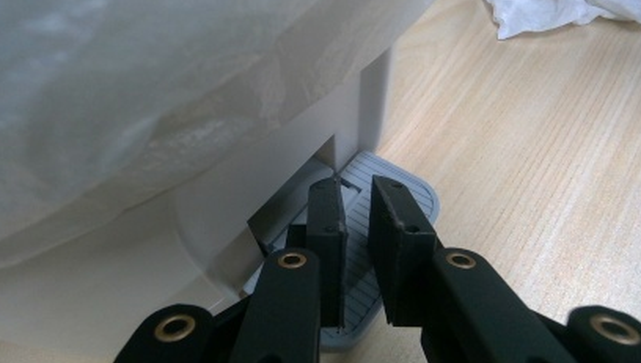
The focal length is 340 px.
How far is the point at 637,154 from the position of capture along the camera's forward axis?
134mm

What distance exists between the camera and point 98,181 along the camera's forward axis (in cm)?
4.1

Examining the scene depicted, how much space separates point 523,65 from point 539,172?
7.2 cm

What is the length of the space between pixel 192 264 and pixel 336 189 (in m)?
0.041

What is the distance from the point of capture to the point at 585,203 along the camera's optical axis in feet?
0.404

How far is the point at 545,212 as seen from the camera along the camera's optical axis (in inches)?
4.82

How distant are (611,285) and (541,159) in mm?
52

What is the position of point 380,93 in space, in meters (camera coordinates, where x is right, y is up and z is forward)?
(0.018, 0.026, 0.100)

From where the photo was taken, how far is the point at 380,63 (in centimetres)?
9.1

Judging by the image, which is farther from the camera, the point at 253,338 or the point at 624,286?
the point at 624,286

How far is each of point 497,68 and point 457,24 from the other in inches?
1.83

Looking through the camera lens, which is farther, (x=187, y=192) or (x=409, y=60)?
(x=409, y=60)

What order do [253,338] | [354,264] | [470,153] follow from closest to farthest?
[253,338] → [354,264] → [470,153]

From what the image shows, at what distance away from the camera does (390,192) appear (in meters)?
0.088

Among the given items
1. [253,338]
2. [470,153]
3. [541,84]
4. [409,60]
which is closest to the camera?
[253,338]

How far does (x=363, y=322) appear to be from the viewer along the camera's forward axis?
0.332 ft

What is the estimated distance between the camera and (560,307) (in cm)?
10.3

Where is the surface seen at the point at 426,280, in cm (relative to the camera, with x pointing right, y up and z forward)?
(2.2, -2.0, 6.9)

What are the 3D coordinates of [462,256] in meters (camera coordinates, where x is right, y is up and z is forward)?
(0.028, -0.015, 0.067)

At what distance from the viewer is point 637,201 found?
0.122 meters

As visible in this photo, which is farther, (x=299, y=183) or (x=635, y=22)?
(x=635, y=22)

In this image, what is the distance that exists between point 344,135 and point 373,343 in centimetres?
6.3

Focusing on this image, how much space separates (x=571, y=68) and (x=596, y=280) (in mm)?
115
